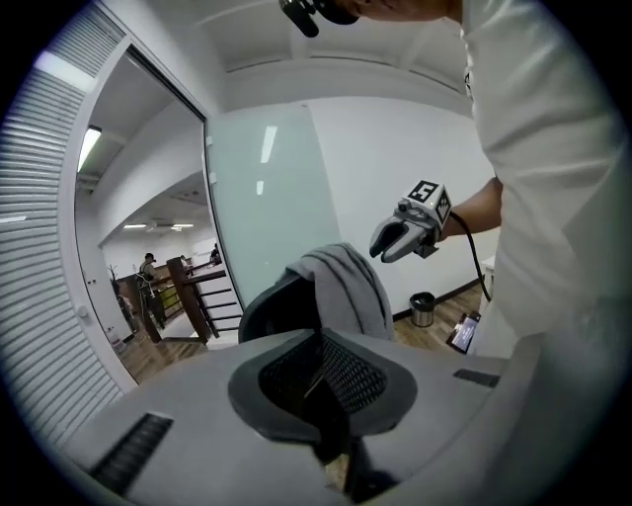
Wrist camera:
Of the two, the spot at pixel (317, 270) and the spot at pixel (248, 134), which is closest to the camera? Reply in plain English. -> From the camera's viewpoint, the closer of the spot at pixel (317, 270) and the spot at pixel (248, 134) is the spot at pixel (317, 270).
Say the depth of the spot at pixel (296, 205). I need it in cm. Reply in plain English. -> The spot at pixel (296, 205) has a depth from the camera of 120.5 cm.
I'm trying to tell which is farther from the camera, the spot at pixel (250, 257) or the spot at pixel (325, 288). Reply in plain English. -> Checking the spot at pixel (250, 257) against the spot at pixel (325, 288), the farther from the camera turns out to be the spot at pixel (250, 257).
Can you estimate how far the spot at pixel (296, 205) is from the spot at pixel (317, 270), in cm? Reply in plain English. -> distance from the spot at pixel (317, 270) to the spot at pixel (296, 205) is roughly 110.2 cm
How much is the distance from the spot at pixel (291, 121) to the spot at pixel (250, 257), in cm? Reply in plain English. -> Taking depth into account, the spot at pixel (291, 121) and the spot at pixel (250, 257) are 127.7 cm apart.
Give me the depth of the spot at pixel (216, 219). I need it in cm. Reply in plain English. -> Relative to the camera, the spot at pixel (216, 219) sits at a depth of 106.6 cm.
